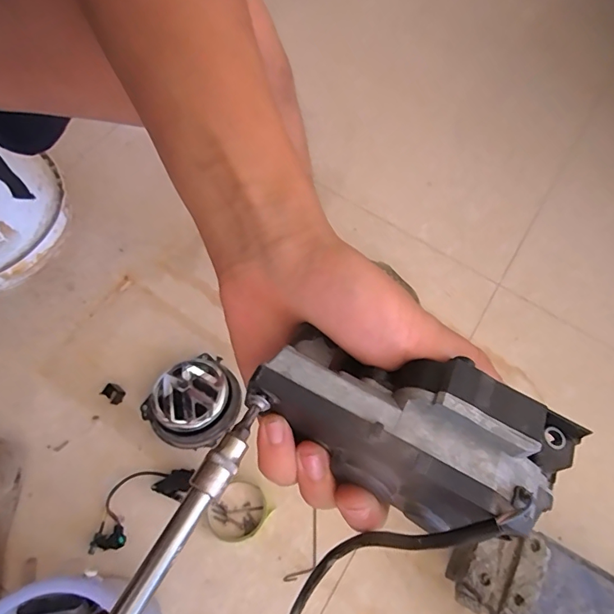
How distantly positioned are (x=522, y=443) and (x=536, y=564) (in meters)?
0.497

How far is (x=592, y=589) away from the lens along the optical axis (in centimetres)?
54.7

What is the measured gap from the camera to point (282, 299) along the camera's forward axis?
185mm

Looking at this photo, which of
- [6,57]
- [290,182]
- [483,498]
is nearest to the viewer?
[483,498]

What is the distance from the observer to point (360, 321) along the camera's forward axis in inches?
6.83

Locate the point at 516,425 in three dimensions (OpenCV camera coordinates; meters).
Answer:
(0.075, 0.043, 0.160)

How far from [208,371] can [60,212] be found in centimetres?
39.3

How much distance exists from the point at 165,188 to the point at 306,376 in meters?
0.785

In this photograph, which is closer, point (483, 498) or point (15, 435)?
point (483, 498)

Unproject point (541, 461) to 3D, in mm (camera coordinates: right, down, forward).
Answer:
(89, 59, 170)

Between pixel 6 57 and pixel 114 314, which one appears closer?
pixel 6 57

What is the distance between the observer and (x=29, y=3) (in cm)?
28.9

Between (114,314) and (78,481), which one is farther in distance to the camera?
(114,314)

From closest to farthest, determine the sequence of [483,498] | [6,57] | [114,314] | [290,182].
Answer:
[483,498] < [290,182] < [6,57] < [114,314]

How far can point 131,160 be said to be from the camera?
0.879 meters

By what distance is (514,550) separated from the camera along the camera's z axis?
0.545 meters

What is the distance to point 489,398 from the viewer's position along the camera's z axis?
0.537ft

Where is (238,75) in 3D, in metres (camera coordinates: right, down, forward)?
(-0.032, -0.107, 0.206)

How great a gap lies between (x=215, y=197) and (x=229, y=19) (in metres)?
0.089

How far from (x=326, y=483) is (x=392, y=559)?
1.785 feet

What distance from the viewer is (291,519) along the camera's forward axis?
635mm

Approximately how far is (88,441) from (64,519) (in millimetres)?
106

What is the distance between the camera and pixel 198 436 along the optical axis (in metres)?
0.637
